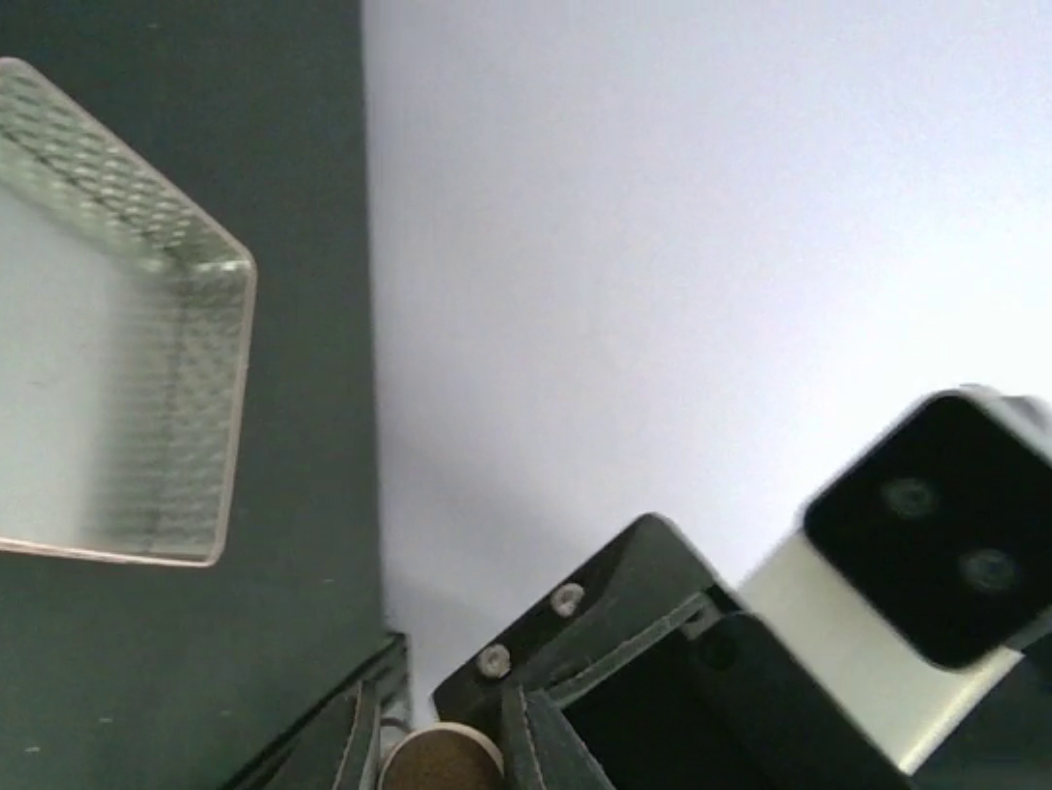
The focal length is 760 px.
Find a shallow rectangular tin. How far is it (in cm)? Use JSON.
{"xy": [58, 337], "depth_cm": 34.4}
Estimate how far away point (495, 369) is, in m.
0.720
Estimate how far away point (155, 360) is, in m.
0.406
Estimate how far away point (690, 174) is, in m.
0.650
